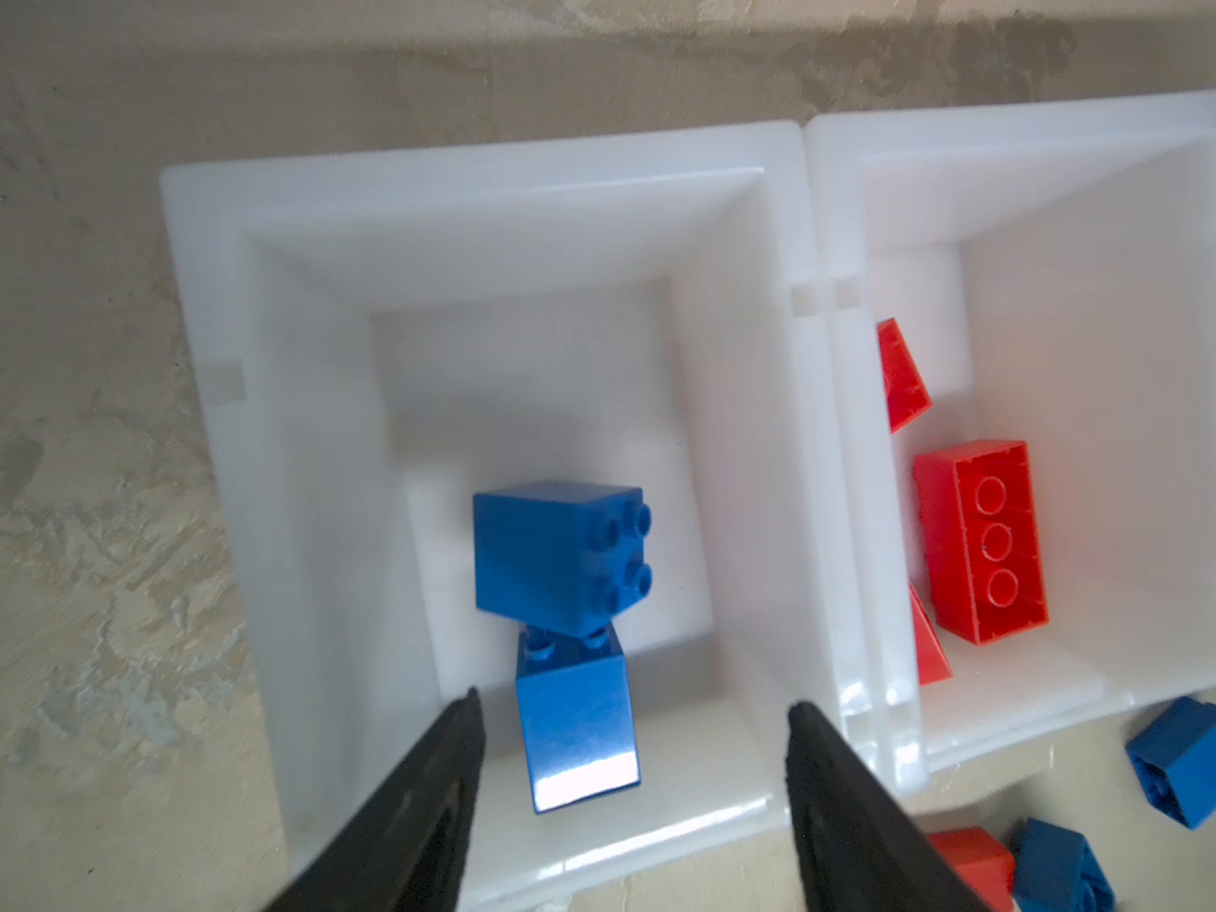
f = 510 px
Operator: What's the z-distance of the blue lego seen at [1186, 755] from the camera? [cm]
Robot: about 21.7 cm
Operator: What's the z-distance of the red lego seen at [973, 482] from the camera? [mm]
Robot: about 182 mm
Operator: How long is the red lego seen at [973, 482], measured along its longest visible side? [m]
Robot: about 0.067 m
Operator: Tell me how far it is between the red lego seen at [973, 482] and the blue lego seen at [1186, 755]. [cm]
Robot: about 16.2 cm
